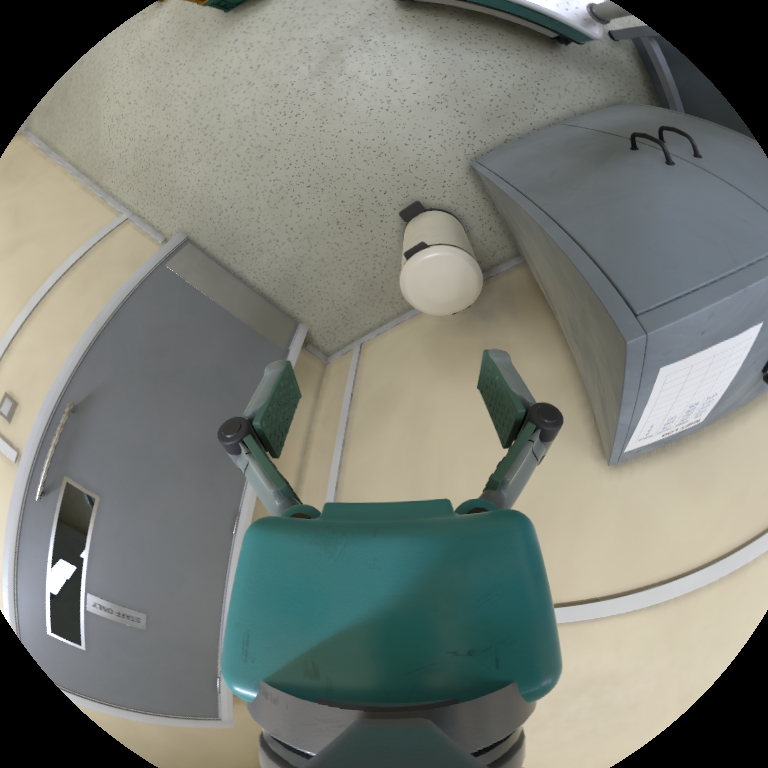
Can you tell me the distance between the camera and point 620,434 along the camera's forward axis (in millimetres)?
300

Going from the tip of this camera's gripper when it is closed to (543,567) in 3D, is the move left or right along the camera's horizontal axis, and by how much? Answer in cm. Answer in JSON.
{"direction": "right", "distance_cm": 3.2}

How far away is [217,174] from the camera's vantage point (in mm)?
704

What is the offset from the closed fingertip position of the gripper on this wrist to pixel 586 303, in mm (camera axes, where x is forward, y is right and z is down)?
(120, 249, -94)

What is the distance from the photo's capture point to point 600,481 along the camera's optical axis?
0.441 m

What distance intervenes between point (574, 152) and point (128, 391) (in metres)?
1.445

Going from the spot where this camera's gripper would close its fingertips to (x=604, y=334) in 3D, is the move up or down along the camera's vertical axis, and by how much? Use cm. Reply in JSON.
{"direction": "up", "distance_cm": 5.0}

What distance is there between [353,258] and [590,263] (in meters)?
1.008

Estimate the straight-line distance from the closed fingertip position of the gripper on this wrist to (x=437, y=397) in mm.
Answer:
798

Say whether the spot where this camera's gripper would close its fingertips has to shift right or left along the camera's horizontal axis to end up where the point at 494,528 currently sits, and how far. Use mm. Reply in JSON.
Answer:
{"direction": "right", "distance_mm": 22}

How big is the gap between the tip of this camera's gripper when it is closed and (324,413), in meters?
1.267

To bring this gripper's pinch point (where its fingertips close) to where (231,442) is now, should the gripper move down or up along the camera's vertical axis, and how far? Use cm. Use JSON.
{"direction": "down", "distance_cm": 2.8}

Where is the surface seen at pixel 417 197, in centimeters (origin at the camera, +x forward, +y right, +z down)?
(81.9, 12.3, -68.7)

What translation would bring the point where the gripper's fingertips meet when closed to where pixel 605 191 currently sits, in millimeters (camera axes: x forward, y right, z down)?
(96, 337, -289)

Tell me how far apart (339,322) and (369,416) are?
57.0 cm

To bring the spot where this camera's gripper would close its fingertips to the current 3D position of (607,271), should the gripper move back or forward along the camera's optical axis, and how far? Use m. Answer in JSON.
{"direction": "forward", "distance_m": 0.062}

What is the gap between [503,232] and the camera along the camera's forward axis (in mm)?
882

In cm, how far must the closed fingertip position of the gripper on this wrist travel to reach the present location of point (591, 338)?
34.8

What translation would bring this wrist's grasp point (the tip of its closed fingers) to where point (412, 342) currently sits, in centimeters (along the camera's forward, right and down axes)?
(102.5, 12.3, -17.6)

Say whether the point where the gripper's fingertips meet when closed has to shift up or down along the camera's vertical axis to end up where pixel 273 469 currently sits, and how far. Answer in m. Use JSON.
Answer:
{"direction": "down", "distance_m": 0.034}
